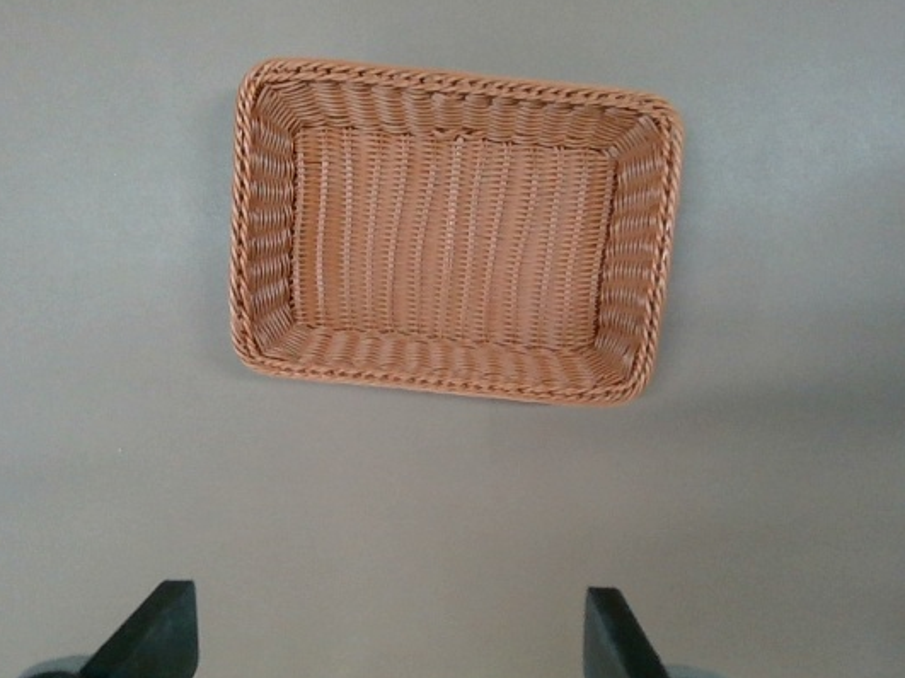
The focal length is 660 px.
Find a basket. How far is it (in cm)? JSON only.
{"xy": [445, 230], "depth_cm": 51.4}
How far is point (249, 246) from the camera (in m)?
0.474
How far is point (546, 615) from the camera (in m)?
0.577
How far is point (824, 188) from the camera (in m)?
0.513
